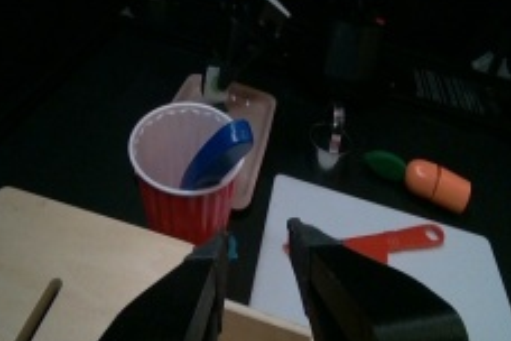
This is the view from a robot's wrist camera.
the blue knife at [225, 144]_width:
2.2 centimeters
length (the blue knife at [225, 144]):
6.3 centimeters
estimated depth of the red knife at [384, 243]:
36.3 centimeters
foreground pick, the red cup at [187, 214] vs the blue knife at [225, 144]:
the blue knife
